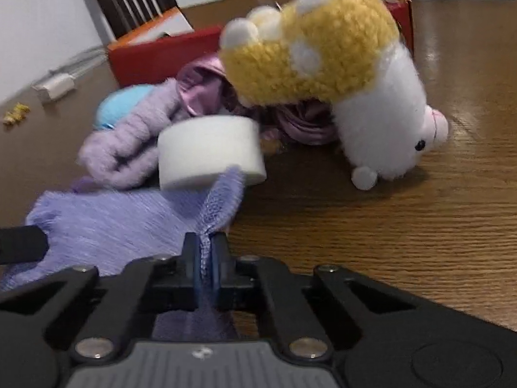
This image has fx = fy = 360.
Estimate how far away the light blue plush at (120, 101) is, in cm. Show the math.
Physical span ≈ 6.0 cm
Opposite edges: (94, 127), (138, 85)
Apparent span = √((138 − 94)² + (127 − 85)²) = 61 px
Depth = focal length × physical span / apparent span = 360 × 6.0 / 61 = 35.4 cm
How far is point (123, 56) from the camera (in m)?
0.39
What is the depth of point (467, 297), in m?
0.12
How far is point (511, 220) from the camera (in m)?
0.14
